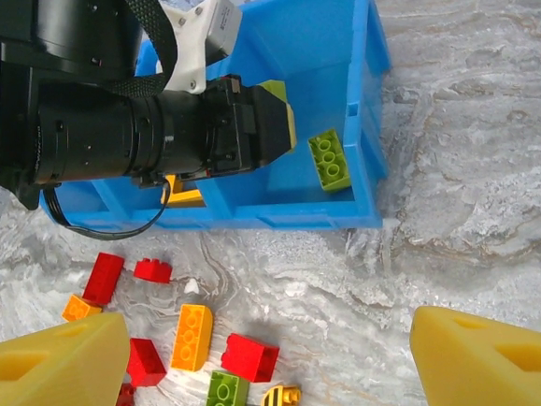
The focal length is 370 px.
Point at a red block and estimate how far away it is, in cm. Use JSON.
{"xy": [248, 357], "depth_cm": 32.5}
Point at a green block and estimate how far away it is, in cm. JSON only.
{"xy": [324, 146], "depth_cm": 39.2}
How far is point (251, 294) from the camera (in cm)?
38.5
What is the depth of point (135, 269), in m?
0.440
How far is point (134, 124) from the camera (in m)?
0.203
